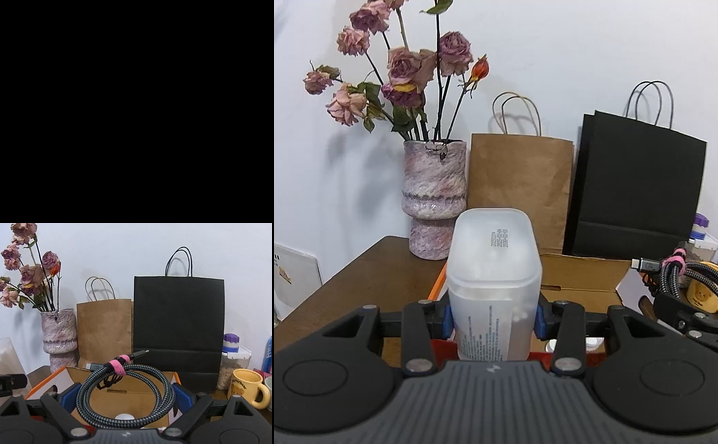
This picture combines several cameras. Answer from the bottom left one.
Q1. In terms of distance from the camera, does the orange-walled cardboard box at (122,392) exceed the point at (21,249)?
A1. No.

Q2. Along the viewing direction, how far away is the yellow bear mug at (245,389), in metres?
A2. Approx. 0.320m.

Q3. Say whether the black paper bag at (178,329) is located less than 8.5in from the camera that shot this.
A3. No.

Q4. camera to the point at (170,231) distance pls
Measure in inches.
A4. Approx. 18.5in.

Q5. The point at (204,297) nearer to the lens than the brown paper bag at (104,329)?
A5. Yes.

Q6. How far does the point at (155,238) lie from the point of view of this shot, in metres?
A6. Approx. 0.486m.

